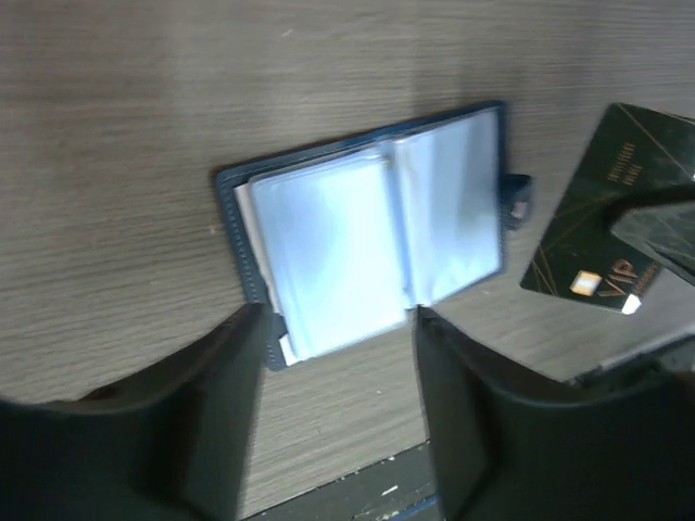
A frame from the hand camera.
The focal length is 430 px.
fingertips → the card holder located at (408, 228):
8.1cm
